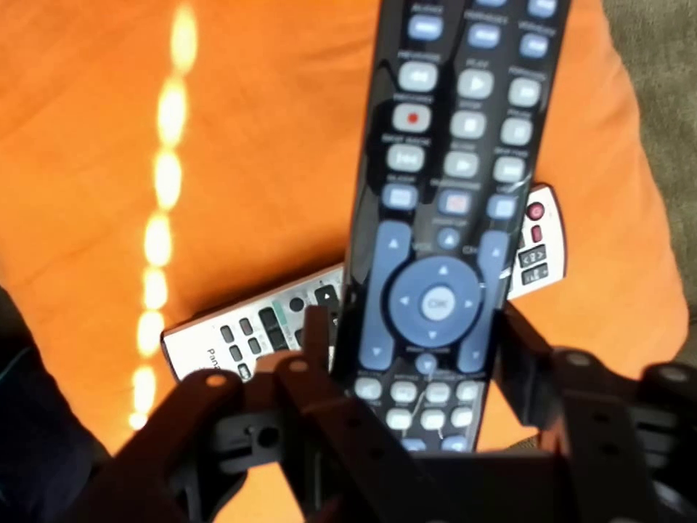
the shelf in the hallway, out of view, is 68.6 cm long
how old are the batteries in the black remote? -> can't tell from the photo
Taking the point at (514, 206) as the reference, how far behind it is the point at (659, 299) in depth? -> approximately 174 mm
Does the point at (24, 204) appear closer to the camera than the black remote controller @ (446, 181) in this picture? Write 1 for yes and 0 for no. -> 0
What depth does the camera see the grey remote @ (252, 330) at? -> approximately 237 mm
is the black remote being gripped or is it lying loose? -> being gripped
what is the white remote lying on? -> an orange cushion or cloth
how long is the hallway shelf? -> 68.6 cm
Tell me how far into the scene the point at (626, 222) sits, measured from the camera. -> approximately 292 mm
